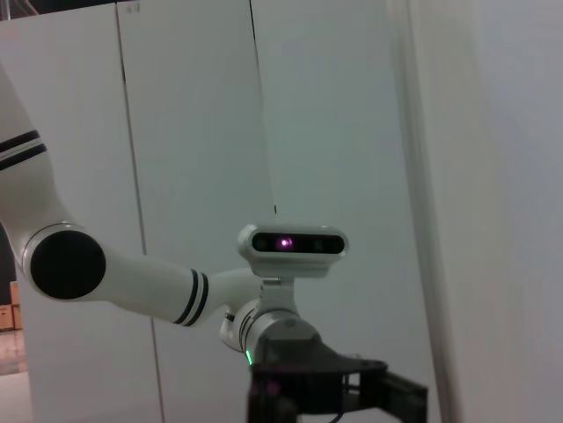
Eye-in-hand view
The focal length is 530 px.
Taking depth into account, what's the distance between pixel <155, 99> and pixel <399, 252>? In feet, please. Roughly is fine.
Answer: around 3 ft
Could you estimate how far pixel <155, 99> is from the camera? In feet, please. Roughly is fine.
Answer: around 5 ft
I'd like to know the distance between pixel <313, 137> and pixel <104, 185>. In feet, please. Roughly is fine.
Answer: around 2 ft
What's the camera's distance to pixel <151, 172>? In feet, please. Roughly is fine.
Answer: around 5 ft
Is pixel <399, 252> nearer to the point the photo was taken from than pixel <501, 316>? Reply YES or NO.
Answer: NO
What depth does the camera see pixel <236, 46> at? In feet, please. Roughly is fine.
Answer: around 5 ft
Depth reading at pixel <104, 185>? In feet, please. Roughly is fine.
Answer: around 5 ft
